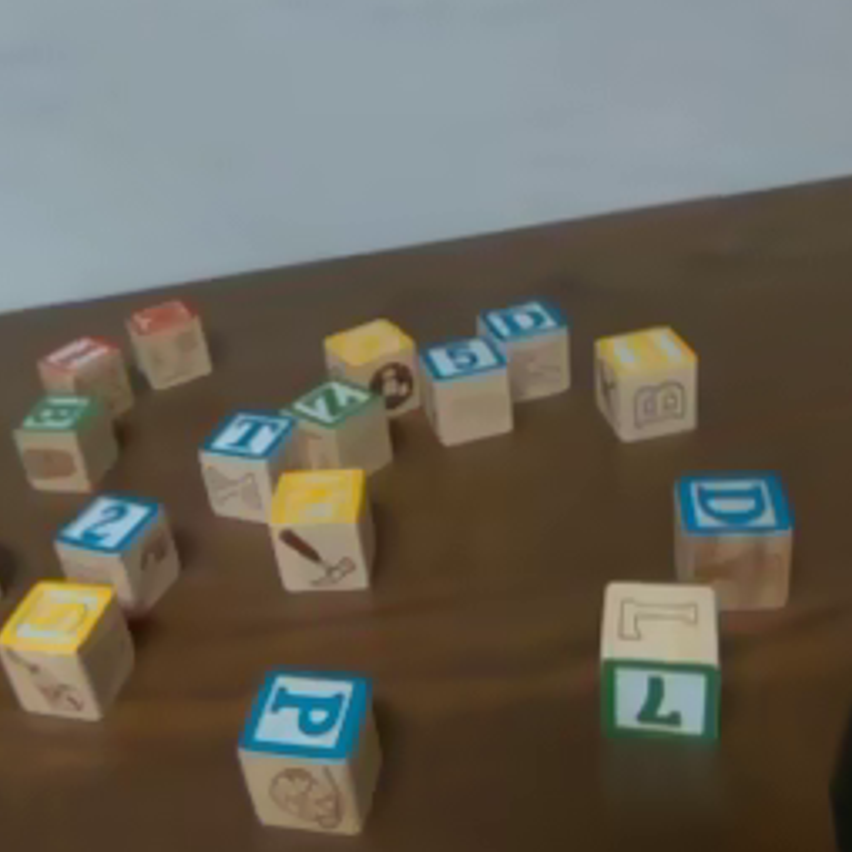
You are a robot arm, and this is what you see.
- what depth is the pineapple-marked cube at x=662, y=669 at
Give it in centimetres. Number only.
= 28.7
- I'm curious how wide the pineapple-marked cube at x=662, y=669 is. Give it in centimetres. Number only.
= 2.9
